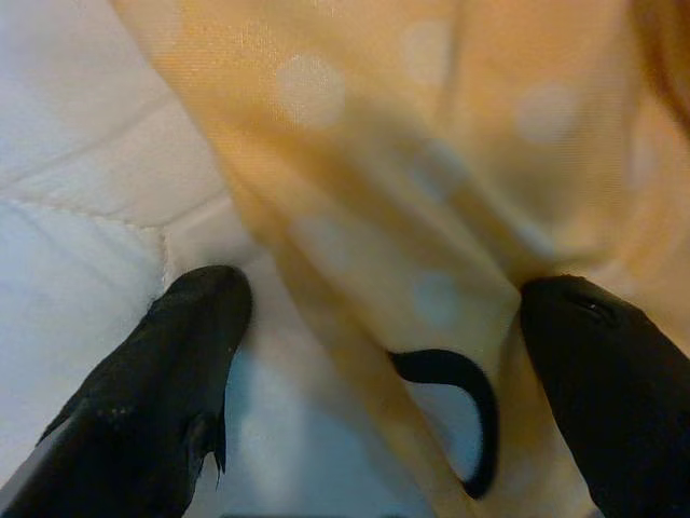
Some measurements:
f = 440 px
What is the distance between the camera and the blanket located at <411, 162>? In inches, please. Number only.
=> 3.3
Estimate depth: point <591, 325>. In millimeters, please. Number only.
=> 75
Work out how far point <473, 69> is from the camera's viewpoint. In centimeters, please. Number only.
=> 8.4
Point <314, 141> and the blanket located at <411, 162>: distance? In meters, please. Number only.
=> 0.019
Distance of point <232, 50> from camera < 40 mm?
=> No.
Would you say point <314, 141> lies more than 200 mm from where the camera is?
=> No.
